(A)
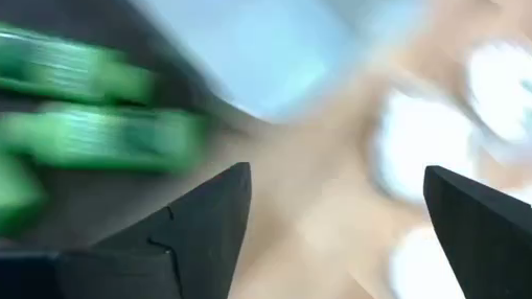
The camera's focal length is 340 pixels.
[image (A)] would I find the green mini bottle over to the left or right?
left

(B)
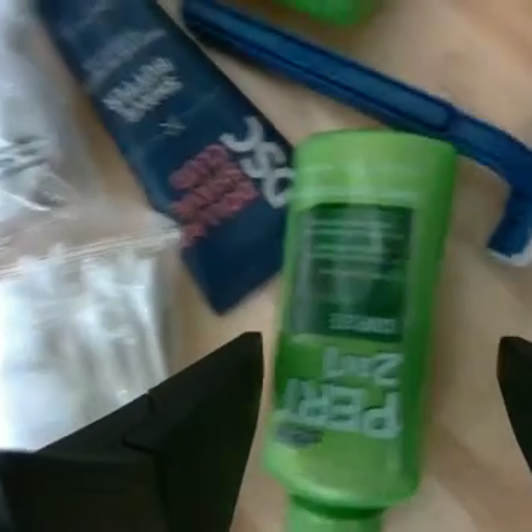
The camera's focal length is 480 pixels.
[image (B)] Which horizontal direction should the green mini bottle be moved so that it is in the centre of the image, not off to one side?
left

